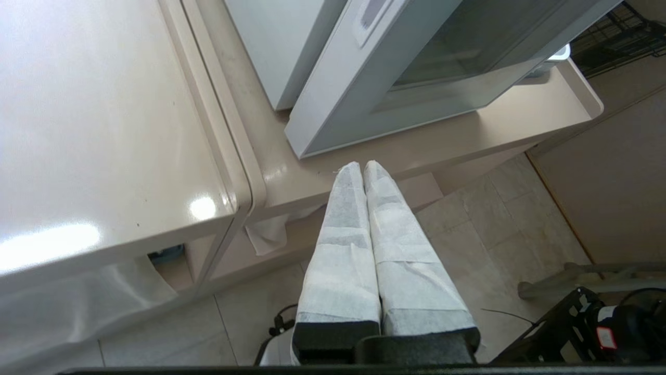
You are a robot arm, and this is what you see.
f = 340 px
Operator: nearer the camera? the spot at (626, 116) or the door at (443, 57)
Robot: Closer: the door at (443, 57)
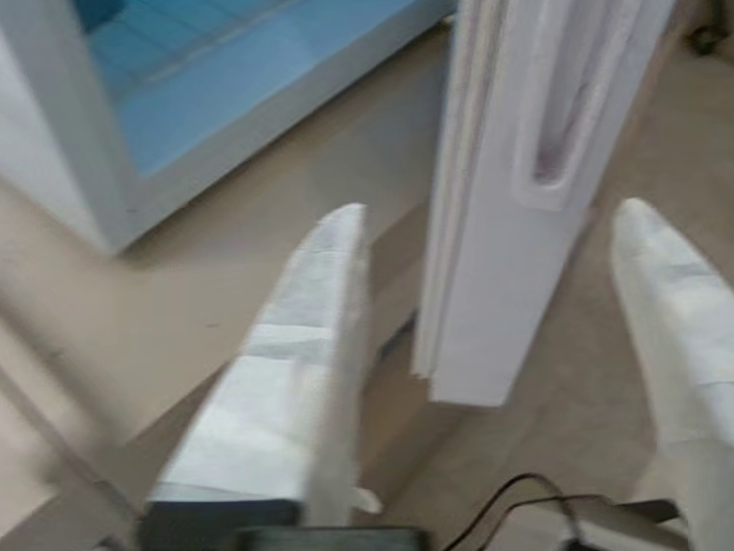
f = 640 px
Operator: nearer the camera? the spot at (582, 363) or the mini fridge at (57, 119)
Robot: Closer: the mini fridge at (57, 119)
